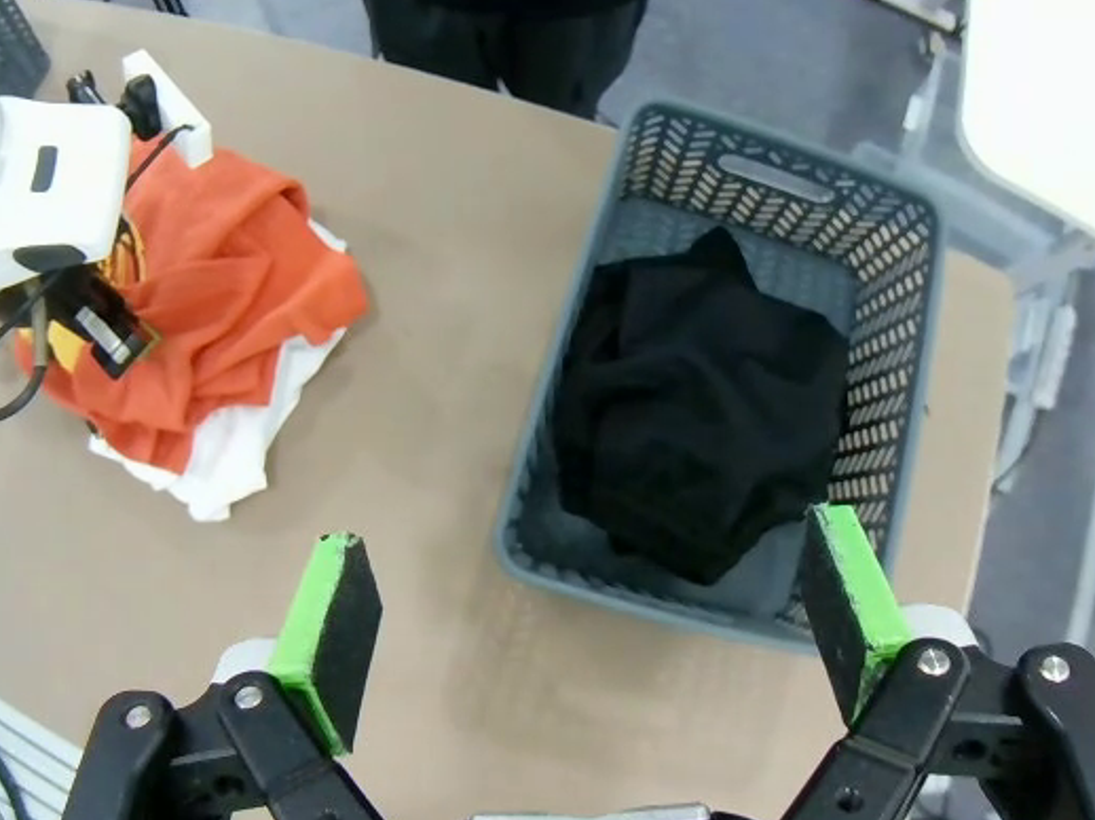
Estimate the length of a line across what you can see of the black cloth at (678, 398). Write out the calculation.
Actual size ≈ 16.2 cm
Edges: (561, 372), (837, 435)
Size in pixels = √((837 − 561)² + (435 − 372)²) = 283 px
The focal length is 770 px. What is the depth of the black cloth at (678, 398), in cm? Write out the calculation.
Distance from the camera = focal length × actual size ÷ size in pixels = 770 × 16.2 ÷ 283 = 44.1 cm
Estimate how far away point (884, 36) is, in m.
1.75
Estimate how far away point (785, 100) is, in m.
1.66
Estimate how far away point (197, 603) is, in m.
0.46
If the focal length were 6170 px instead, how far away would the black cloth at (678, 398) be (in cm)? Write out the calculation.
Distance from the camera = focal length × actual size ÷ size in pixels = 6170 × 16.2 ÷ 283 = 353.2 cm
